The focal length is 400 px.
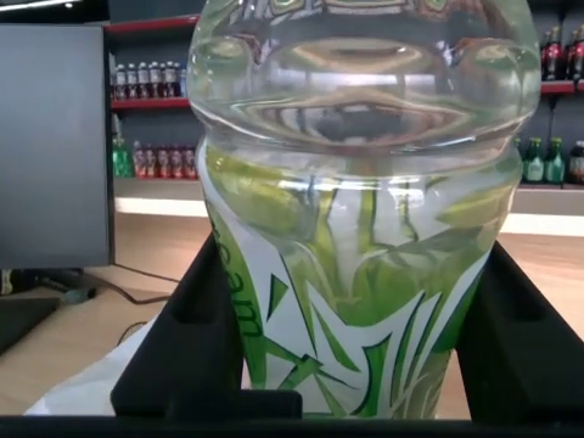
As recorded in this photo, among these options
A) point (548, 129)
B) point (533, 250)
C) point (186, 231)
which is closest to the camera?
point (533, 250)

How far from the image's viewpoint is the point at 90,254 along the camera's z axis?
19.28 inches

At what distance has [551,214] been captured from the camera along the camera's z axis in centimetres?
35.8

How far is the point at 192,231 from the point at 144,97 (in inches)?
56.00

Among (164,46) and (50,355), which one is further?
(164,46)

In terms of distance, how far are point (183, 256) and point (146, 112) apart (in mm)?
1500

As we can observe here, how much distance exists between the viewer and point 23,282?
0.663m

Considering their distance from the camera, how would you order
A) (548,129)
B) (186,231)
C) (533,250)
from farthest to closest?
1. (548,129)
2. (186,231)
3. (533,250)

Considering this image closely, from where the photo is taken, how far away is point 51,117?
1.596 feet

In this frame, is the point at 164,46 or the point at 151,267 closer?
the point at 151,267

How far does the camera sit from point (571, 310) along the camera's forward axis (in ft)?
1.508

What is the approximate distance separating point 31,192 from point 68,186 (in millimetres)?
46

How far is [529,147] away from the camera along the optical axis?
64.44 inches

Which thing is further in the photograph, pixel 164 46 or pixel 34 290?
pixel 164 46

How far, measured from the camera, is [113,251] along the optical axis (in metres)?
0.499

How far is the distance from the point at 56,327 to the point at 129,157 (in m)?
1.408

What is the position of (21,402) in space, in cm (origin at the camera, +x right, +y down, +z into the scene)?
(-27.6, 18.7, 42.2)

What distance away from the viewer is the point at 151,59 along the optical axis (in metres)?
1.851

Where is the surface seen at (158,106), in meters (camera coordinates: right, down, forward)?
(-0.589, -0.501, 1.803)

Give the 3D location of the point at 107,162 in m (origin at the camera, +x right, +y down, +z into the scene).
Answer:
(-0.220, -0.068, 0.490)

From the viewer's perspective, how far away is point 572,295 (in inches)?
17.87

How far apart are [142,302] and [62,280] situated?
0.151m

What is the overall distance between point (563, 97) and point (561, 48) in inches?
9.02
